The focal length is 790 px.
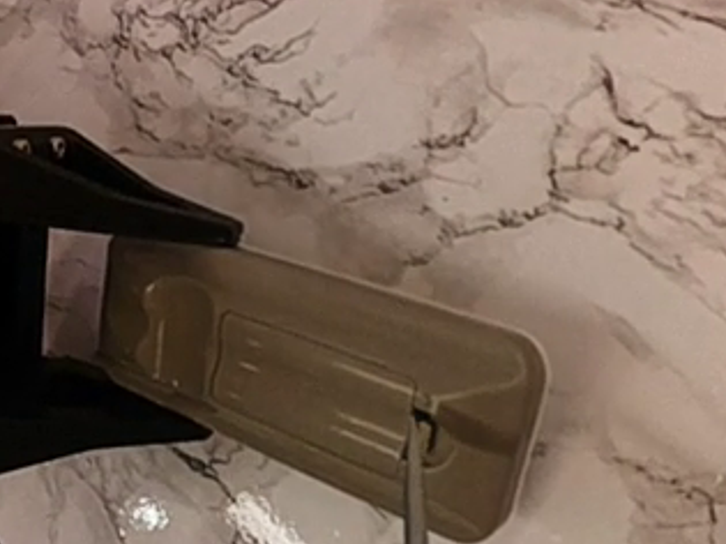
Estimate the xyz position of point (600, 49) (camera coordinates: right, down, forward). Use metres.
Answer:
(0.069, -0.067, 0.223)

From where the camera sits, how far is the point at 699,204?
0.646 ft

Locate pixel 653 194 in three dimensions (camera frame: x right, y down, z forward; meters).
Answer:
(0.077, -0.022, 0.203)

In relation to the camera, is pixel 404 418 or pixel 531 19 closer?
pixel 404 418

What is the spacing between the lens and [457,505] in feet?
0.54

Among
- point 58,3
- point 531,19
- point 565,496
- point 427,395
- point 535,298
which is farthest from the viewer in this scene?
point 58,3

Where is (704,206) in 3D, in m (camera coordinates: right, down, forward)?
(0.089, -0.019, 0.196)

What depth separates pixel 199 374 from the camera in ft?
0.65

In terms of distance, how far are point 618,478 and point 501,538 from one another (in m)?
0.03

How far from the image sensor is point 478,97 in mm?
236

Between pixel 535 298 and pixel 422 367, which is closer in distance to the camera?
pixel 422 367

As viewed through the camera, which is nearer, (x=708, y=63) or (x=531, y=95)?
(x=708, y=63)

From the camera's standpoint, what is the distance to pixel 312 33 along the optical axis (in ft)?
0.90

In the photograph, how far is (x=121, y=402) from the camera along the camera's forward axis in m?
0.22

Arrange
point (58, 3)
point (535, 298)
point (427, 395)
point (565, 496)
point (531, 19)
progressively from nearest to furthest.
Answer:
point (427, 395) < point (565, 496) < point (535, 298) < point (531, 19) < point (58, 3)

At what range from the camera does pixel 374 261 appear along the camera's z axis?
23.4cm

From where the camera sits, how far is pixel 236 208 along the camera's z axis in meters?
0.26

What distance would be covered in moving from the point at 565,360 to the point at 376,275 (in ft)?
0.20

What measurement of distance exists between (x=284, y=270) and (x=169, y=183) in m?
0.11

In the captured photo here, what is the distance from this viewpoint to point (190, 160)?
28.1cm

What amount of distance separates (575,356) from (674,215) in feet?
0.15
